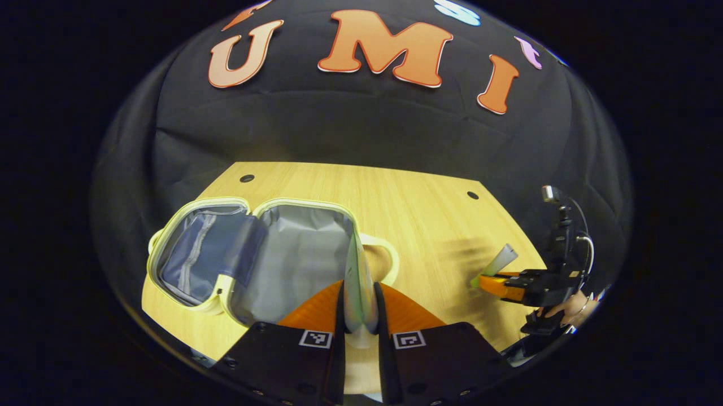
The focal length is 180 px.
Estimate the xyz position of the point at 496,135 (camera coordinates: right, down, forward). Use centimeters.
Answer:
(57.0, -33.8, 54.2)

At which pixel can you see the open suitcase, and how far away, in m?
(257,256), 0.300 m

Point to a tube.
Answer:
[498,261]

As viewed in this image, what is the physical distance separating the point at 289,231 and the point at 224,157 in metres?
0.547

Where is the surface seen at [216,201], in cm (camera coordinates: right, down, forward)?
(-38.0, -1.5, 36.4)

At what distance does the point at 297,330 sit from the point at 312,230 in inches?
13.16

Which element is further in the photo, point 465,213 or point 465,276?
point 465,213

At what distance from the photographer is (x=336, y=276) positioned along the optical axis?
304mm

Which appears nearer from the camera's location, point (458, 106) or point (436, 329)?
point (436, 329)

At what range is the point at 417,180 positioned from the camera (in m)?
0.653

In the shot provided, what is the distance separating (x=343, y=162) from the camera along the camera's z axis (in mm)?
648

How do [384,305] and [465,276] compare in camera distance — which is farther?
[465,276]

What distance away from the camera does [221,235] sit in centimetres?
30.7

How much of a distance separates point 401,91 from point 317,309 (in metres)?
0.619

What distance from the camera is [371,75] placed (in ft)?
1.325

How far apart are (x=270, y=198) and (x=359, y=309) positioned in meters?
0.461

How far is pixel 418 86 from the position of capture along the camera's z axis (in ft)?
1.406

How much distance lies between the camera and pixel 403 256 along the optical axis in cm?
37.3

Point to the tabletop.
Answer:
[428, 226]

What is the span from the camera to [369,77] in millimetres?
408
